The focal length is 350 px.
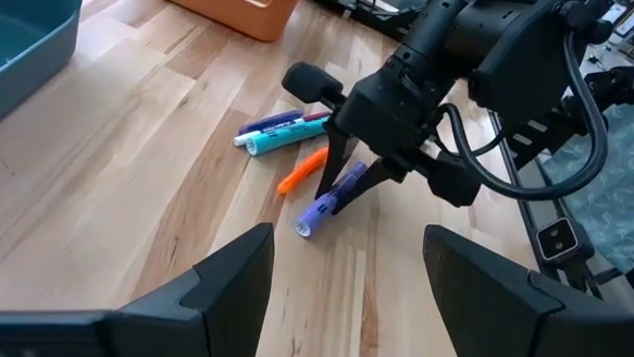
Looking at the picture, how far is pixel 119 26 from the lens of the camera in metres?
0.402

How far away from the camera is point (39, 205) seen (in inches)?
9.69

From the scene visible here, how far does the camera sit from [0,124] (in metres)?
0.273

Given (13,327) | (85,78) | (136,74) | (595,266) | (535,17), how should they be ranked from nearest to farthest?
(13,327)
(535,17)
(85,78)
(136,74)
(595,266)

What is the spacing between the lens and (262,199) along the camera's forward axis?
325 millimetres

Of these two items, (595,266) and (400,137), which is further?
(595,266)

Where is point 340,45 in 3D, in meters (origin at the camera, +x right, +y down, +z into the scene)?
(0.041, -0.226, 0.600)

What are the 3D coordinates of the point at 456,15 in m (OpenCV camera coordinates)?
(0.103, -0.121, 0.259)

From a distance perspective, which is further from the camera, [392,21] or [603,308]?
[392,21]

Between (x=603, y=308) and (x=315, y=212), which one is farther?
(x=315, y=212)

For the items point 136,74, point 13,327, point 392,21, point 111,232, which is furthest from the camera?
point 392,21

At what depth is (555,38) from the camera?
214mm

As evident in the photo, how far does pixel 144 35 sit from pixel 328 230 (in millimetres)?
310

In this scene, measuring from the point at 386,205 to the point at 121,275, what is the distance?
0.257m

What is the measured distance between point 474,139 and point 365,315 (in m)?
0.394

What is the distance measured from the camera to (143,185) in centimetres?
28.7

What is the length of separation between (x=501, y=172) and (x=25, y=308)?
1.852 ft

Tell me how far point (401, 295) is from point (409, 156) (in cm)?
12.7

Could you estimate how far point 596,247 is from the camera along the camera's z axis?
7.140 ft

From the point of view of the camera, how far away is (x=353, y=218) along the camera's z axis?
353 millimetres

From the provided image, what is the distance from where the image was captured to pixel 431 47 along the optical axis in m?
0.266

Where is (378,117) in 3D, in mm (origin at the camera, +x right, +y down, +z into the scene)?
(47, -46, 265)

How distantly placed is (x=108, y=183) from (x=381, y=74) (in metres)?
0.230
